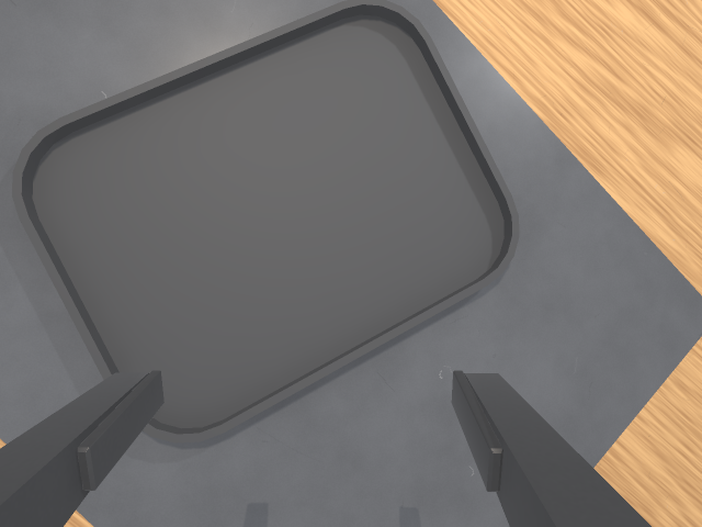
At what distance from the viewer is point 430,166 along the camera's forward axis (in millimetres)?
279

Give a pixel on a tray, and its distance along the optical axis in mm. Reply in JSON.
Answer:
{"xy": [267, 212], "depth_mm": 263}

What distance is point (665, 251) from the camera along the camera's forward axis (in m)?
0.30

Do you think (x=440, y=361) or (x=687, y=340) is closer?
(x=440, y=361)

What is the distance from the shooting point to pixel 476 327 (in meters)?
0.28

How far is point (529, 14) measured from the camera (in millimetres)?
300

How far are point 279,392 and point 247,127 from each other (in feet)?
0.50

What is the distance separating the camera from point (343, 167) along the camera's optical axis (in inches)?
10.67

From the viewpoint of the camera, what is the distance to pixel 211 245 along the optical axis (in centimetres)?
25.7

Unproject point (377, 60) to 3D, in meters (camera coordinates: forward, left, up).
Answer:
(0.278, -0.017, 0.126)

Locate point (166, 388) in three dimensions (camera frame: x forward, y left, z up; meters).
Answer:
(0.248, 0.103, -0.069)

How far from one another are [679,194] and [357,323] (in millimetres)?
241

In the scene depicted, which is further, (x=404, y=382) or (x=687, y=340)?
(x=687, y=340)

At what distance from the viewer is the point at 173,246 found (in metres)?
0.25

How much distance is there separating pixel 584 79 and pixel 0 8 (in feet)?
1.18

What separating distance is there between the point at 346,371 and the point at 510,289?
0.12 meters

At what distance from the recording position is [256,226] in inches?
10.28
